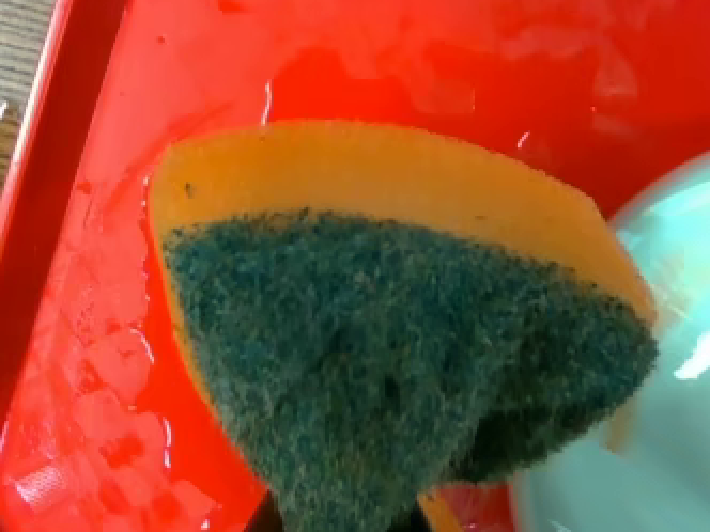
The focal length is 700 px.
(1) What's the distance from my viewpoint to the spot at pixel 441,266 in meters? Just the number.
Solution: 0.073
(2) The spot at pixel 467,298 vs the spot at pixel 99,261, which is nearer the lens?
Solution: spot at pixel 467,298
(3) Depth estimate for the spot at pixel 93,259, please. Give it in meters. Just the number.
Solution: 0.195
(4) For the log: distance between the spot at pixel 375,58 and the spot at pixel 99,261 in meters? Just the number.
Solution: 0.098
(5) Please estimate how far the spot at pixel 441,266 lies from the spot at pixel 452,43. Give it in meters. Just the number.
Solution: 0.148
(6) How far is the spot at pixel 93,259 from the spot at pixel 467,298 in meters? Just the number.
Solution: 0.149
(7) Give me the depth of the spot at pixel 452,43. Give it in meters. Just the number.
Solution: 0.204
